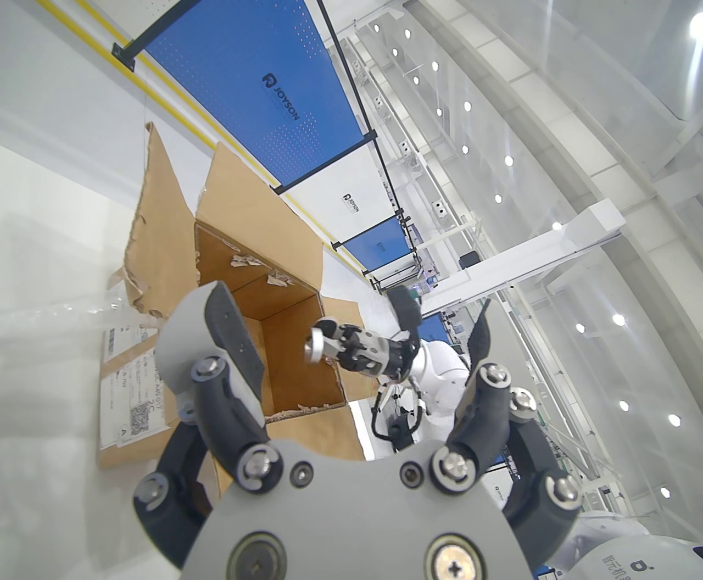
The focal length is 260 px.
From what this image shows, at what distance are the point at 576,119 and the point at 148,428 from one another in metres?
8.69

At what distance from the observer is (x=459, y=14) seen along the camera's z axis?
7082 millimetres

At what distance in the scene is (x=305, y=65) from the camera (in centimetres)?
174.7

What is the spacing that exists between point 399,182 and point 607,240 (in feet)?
17.10

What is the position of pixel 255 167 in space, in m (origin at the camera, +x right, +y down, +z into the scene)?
(-0.930, -1.108, 2.337)

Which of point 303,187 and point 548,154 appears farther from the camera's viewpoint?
point 548,154

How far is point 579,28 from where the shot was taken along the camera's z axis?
15.800 feet

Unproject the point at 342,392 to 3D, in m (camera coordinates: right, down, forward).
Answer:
(-0.028, 0.190, 0.482)

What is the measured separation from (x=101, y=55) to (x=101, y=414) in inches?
78.34

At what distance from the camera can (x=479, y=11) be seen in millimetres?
6778

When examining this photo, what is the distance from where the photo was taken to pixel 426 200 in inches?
296.39

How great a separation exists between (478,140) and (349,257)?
5949mm

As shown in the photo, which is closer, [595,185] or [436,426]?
[436,426]

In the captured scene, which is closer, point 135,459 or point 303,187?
point 135,459

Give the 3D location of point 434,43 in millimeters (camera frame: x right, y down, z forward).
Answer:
(2251, -7354, 7386)

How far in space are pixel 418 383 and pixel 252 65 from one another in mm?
2201

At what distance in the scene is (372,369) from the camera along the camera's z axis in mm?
380

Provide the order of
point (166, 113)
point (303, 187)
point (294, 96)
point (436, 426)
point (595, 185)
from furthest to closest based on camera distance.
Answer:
point (595, 185) > point (303, 187) > point (294, 96) > point (166, 113) > point (436, 426)

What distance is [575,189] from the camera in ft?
19.46

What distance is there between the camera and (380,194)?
3164mm

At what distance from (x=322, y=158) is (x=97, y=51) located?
163.8cm

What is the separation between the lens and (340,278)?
375.7 centimetres

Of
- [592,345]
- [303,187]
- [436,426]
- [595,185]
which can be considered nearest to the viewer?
[436,426]
